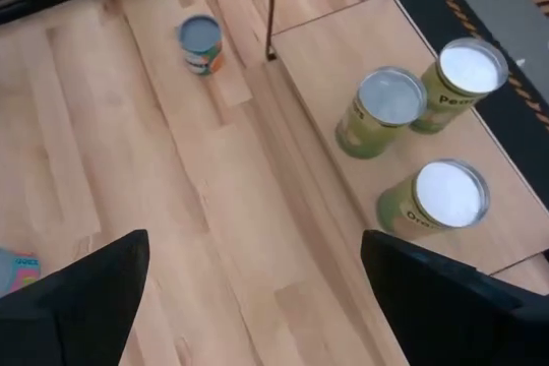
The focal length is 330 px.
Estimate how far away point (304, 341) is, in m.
0.409
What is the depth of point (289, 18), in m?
0.547
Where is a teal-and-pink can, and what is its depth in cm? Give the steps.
Position in the image: (198, 34)
Edge pixels: (182, 47), (220, 42)
Size in the image = √((220 − 182)² + (47 − 42)²) = 38 px
Actual size ≈ 5.5 cm
Distance = focal length × actual size / size in the image = 330 × 5.5 / 38 = 47.8 cm
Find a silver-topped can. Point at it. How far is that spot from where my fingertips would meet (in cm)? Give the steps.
Where the fingertips would meet: pixel (262, 243), depth ≈ 10.9 cm
Silver-topped can: pixel (436, 202), depth ≈ 30.6 cm
Ahead = object depth − fingertip depth = 30.6 − 10.9 = 19.7 cm
Right of the fingertips ≈ 18.1 cm
Down from the fingertips ≈ -0.3 cm
Distance = √(ahead² + right² + down²) = √(19.7² + 18.1² + (-0.3)²) = 26.8 cm
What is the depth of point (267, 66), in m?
0.522
